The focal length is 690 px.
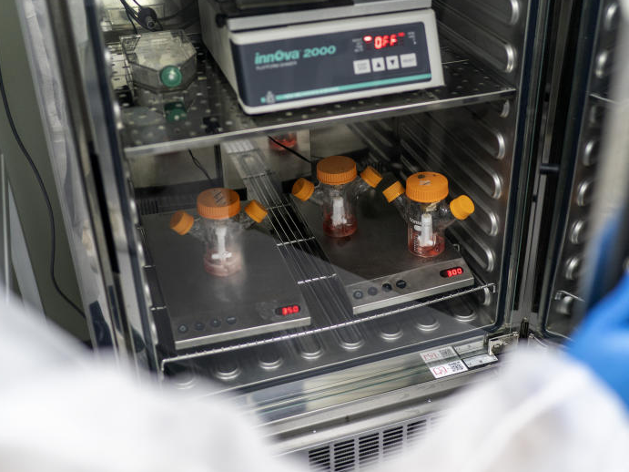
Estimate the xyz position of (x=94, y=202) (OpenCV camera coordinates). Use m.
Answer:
(-0.34, -0.05, 1.10)

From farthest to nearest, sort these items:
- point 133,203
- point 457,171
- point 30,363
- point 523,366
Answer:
point 457,171 → point 133,203 → point 523,366 → point 30,363

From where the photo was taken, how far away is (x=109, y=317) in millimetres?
1224

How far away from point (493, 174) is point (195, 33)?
0.72 meters

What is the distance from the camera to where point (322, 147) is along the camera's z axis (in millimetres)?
1818

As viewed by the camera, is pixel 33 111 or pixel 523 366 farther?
pixel 33 111

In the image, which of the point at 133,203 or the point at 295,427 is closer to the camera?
the point at 133,203

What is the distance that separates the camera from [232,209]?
4.93 feet

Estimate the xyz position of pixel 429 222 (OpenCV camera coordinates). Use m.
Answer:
(0.27, -0.03, 1.59)

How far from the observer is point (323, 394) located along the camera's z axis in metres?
1.44

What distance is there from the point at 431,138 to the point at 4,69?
3.45 feet

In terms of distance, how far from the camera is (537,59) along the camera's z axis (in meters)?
1.25

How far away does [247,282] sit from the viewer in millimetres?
1537

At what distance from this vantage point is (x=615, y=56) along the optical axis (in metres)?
1.08

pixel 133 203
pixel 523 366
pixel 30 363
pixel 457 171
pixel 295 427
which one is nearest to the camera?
pixel 30 363

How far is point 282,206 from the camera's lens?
1.78 metres

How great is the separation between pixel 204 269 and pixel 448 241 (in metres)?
0.59

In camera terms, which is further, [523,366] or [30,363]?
[523,366]

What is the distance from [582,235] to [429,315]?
0.39 m

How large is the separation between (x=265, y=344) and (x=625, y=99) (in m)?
1.02

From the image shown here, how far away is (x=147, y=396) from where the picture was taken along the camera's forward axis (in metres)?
0.49

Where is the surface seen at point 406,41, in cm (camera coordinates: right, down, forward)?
(17, -37, 130)

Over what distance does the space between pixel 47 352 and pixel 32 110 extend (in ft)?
4.63
